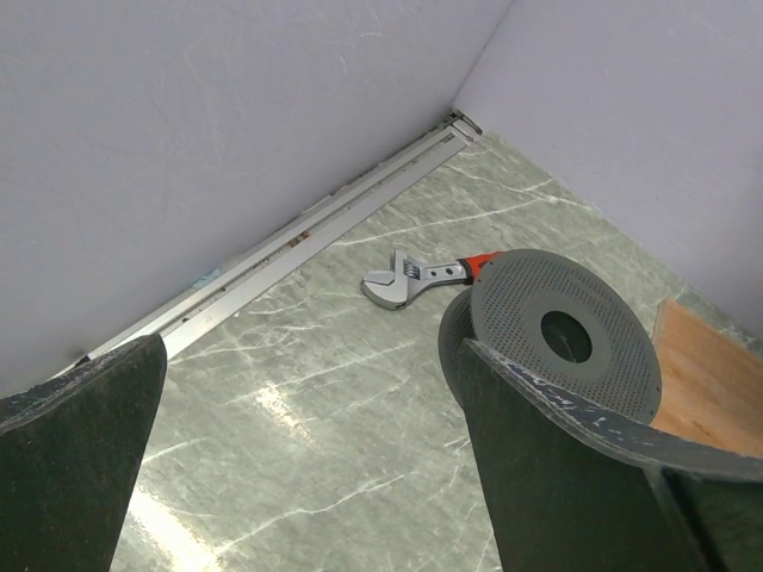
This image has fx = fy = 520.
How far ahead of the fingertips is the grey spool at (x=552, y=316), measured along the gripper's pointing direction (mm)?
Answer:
About 212 mm along the axis.
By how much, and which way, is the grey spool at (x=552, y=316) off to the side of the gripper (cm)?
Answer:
21.6 cm right, approximately.
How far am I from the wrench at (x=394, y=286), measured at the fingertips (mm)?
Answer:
373 mm.
